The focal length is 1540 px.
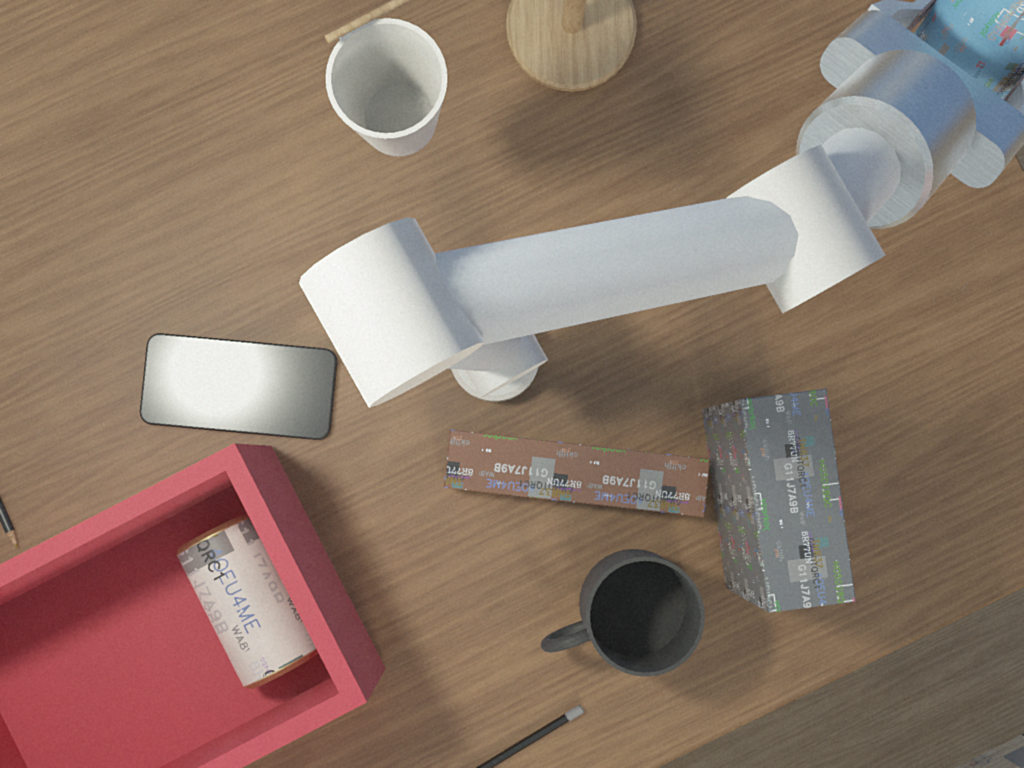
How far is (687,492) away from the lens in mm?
1191

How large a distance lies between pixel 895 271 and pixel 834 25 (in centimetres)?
20.7

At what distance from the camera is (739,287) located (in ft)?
2.268

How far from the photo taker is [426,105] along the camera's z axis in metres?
1.038

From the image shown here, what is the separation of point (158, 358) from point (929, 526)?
631 mm

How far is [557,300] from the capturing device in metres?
0.640

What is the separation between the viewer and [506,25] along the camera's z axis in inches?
48.77

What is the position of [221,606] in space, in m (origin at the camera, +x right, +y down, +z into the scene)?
(-0.219, 0.168, 1.160)

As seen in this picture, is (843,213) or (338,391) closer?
(843,213)

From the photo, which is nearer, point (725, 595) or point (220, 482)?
point (220, 482)

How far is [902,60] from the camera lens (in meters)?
0.772

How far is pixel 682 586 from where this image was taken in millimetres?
1222

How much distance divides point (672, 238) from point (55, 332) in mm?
721

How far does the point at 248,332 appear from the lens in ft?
4.057

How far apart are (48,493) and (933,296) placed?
0.729 metres

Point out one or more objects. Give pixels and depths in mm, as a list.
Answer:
- cup [388, 84]: 1036 mm
- box [577, 473]: 1191 mm

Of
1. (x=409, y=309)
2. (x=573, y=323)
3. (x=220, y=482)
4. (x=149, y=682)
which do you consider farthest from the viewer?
(x=149, y=682)

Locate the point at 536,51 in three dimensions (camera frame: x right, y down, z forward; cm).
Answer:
(2.0, -26.7, 123.5)
